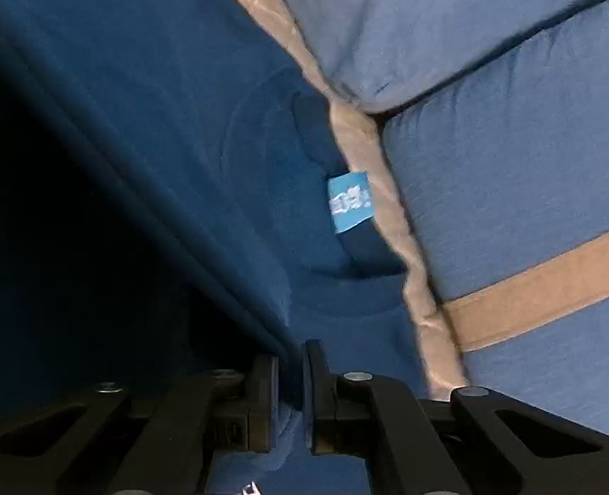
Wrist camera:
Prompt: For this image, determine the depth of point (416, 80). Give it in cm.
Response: 41.4 centimetres from the camera.

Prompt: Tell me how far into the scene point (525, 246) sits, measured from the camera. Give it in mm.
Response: That's 370 millimetres.

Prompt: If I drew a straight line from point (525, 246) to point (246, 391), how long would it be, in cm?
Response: approx 32.1 centimetres

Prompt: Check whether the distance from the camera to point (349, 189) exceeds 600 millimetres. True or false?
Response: false

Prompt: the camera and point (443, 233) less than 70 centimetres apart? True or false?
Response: true

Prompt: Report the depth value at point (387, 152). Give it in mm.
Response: I'd say 443 millimetres.

